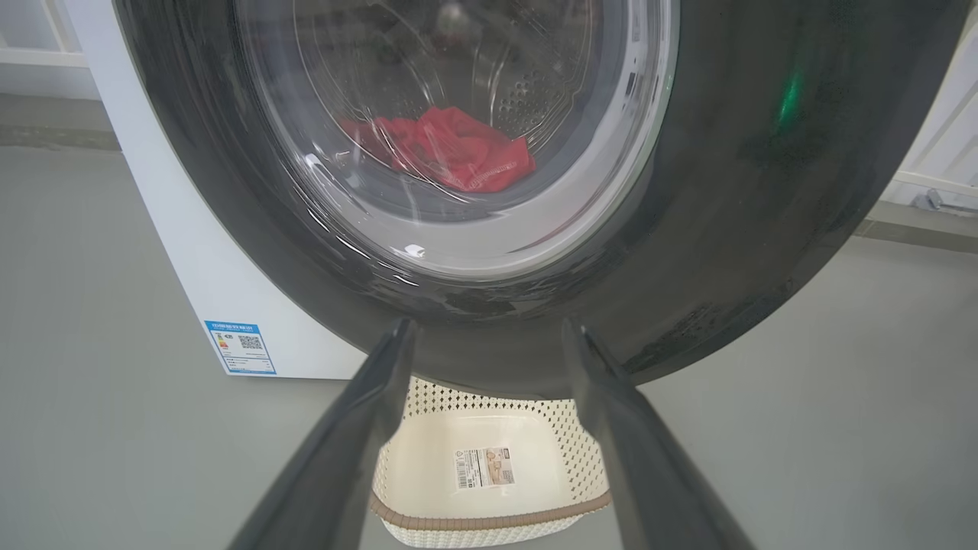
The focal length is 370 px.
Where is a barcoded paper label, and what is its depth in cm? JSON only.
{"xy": [484, 467], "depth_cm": 52.9}
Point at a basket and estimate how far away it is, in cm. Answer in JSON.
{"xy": [453, 501], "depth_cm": 48.7}
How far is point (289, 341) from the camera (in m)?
0.512
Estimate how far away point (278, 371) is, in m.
0.553
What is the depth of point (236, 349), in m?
0.517
